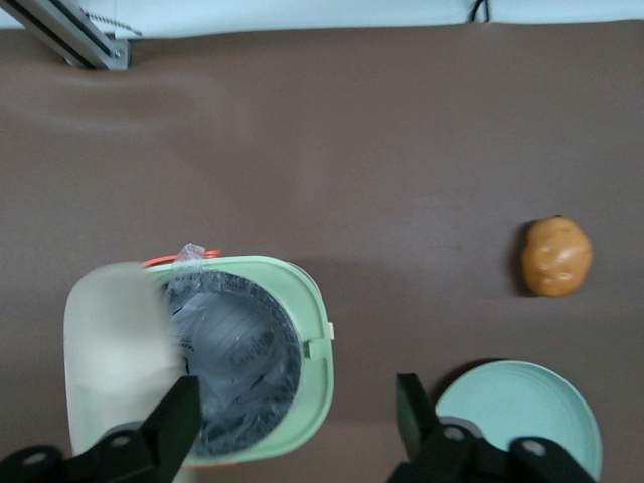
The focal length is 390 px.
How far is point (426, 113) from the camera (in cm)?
48.3
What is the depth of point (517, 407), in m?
0.454
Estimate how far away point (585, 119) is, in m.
0.482
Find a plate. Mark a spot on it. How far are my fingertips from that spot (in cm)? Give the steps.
Where the fingertips would meet: at (302, 375), depth ~ 15.5 cm
Plate: at (515, 399), depth ~ 45.4 cm
Forward = object depth - fingertip depth = 45.4 - 15.5 = 29.9 cm
Right of the fingertips ~ 23.3 cm
Down from the fingertips ~ 13.3 cm
Straight-line distance = sqrt(forward**2 + right**2 + down**2) = sqrt(29.9**2 + 23.3**2 + 13.3**2) = 40.2 cm
